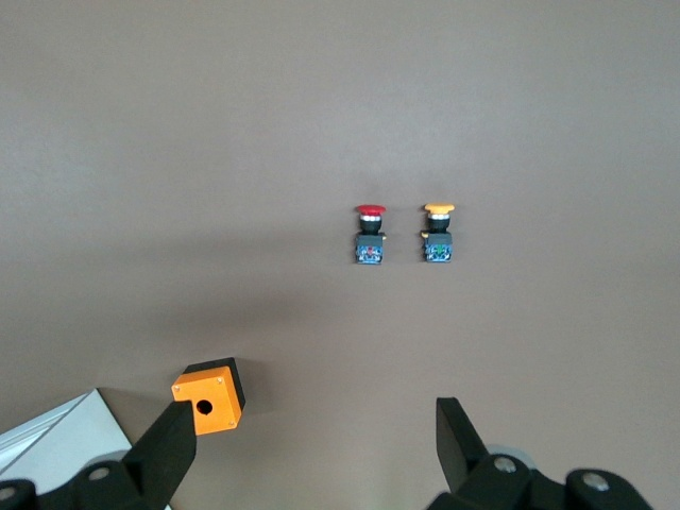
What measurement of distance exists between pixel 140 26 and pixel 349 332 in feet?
1.600

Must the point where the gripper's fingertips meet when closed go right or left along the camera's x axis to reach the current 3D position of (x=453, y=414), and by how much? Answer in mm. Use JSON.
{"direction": "right", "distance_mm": 47}

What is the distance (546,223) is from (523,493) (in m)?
0.546

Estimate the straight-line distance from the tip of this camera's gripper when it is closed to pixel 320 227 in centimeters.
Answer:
41.8

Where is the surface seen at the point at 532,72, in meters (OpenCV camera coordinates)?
(0.249, -0.241, 0.534)

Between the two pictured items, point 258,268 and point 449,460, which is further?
point 258,268

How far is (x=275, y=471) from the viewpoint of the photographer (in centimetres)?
63.8

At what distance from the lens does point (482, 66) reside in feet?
1.743

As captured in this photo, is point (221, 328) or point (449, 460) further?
point (221, 328)

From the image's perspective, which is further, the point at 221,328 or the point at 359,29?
the point at 221,328

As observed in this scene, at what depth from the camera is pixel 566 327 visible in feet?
1.977

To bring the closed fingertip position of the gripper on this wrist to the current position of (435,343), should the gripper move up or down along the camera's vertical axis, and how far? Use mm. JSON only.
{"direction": "down", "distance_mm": 68}

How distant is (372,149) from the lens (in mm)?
550

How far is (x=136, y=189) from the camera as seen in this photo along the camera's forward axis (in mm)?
554

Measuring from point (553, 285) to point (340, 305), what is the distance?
308 millimetres

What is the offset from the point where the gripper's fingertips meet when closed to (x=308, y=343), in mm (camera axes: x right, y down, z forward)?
(-38, 67, 436)

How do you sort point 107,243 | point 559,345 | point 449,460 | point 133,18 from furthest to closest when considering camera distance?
point 559,345 → point 107,243 → point 133,18 → point 449,460

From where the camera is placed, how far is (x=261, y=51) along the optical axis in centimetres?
52.3

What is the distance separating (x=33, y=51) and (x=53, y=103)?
0.211 ft

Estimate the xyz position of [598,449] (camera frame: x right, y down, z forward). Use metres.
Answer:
(0.404, 0.305, 0.642)

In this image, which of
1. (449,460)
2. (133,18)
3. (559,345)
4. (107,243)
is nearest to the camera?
(449,460)

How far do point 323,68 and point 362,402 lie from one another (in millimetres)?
474

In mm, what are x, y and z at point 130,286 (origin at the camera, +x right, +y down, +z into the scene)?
(-300, 42, 579)

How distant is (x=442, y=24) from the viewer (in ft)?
1.708

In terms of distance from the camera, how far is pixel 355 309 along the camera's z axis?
23.28 inches

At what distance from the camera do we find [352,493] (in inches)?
25.53

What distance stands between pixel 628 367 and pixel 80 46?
0.887m
